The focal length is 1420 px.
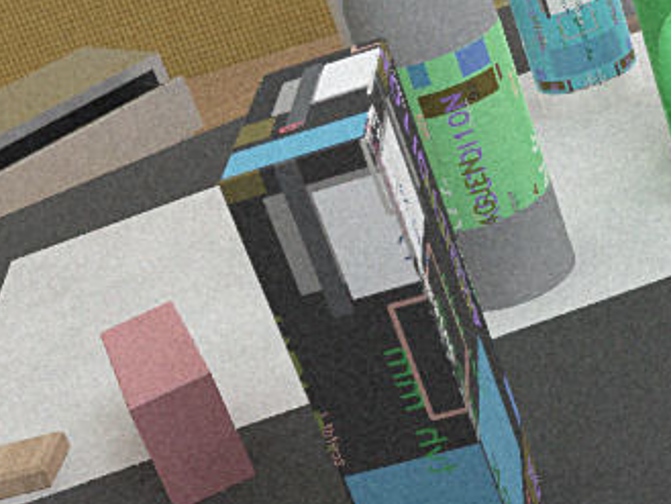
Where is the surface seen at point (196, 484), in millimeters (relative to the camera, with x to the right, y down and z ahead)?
(-54, 90, 549)

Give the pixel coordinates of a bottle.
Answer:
(439,43)

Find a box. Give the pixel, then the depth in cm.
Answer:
(392,349), 37.8 cm

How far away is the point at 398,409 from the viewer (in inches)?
15.19

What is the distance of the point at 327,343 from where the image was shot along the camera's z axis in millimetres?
379

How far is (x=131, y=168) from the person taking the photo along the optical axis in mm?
988

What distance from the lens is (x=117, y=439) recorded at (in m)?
0.625

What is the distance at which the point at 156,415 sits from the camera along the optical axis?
536 millimetres

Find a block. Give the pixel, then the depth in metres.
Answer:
(176,407), 0.537 metres

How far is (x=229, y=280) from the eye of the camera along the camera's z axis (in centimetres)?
74.3

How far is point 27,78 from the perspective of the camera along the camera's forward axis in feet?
6.798

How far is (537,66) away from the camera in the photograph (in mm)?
776
